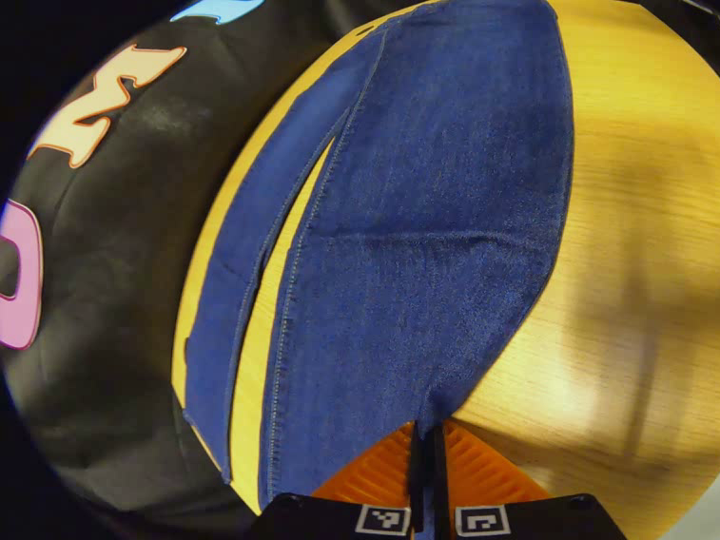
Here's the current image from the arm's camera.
Input: So is point (666, 270) further from the camera than 3 centimeters, would you say? Return JSON.
Output: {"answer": true}
Input: please estimate depth for the wooden table @ (671, 240)
Give it in centimetres. Return JSON.
Output: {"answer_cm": 7.6}
Input: Of the two, point (512, 274) and point (386, 228), which one is farther back? Return JSON.
Output: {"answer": "point (386, 228)"}
Input: Estimate the distance that separates point (666, 270) and point (386, 228). Give it in centimetres. Return JSON.
Output: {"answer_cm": 15.4}
Input: which is deeper point (356, 317) or point (622, 405)
Return JSON.
Output: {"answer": "point (356, 317)"}
Input: What is the distance between the wooden table @ (671, 240) and point (683, 333), measured point to point? Give it in centimetres. Return JSON.
Output: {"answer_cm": 4.6}
Input: Point (683, 333) and point (509, 149): which one is nearer to the camera? Return JSON.
Output: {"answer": "point (683, 333)"}
Input: Give the 3D distance separating point (622, 405) and point (356, 317). Give it in centimetres. Return JSON.
Output: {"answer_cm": 15.1}
